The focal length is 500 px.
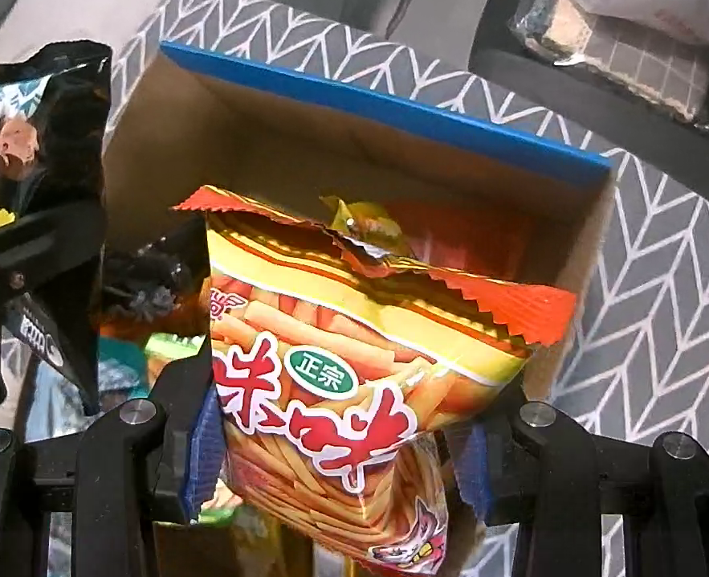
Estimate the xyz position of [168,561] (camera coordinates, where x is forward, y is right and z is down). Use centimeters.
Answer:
(27.6, -11.7, 18.5)

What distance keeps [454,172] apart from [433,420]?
0.165 m

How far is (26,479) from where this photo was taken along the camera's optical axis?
67 millimetres

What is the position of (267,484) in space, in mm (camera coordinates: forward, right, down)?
(99, -18, 42)

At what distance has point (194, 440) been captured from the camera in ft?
0.257

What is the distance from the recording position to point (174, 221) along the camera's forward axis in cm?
28.1

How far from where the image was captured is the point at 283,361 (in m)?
0.086

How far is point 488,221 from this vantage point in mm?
251

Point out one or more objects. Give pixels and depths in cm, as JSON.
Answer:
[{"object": "blue-rimmed cardboard box", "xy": [382, 103], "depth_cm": 18.1}, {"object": "orange-and-yellow snack bag", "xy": [358, 360], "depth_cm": 8.3}]

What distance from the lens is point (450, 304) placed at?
8.5cm

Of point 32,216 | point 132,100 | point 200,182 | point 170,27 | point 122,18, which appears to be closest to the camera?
point 32,216

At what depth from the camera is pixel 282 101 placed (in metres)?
0.224

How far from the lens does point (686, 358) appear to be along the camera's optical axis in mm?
234

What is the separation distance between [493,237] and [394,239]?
0.184 ft

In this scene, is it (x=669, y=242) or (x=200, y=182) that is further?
(x=200, y=182)

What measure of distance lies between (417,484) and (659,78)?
488mm

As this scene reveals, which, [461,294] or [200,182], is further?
[200,182]

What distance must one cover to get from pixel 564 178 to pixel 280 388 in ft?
0.460
